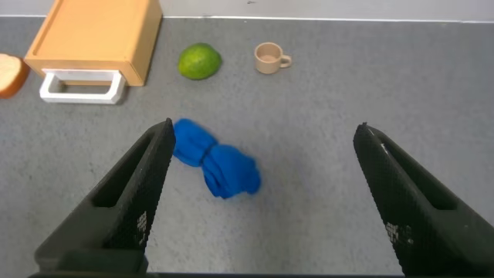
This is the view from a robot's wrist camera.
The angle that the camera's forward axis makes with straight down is 25 deg.
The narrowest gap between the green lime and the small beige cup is 6.6 cm.
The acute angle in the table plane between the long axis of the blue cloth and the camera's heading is 54 deg.
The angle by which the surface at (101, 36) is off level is 1 deg.
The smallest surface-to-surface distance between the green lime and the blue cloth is 10.9 cm.
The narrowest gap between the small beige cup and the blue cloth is 17.8 cm.
